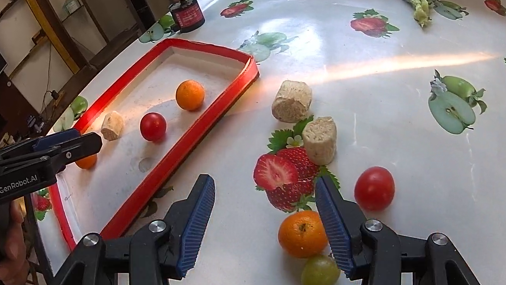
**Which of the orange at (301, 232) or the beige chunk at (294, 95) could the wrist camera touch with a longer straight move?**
the beige chunk

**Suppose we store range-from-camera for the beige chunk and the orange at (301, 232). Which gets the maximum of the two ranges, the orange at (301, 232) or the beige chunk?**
the beige chunk

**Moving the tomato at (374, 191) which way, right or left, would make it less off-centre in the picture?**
left

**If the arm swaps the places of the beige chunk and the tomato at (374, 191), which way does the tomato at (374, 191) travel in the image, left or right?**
left

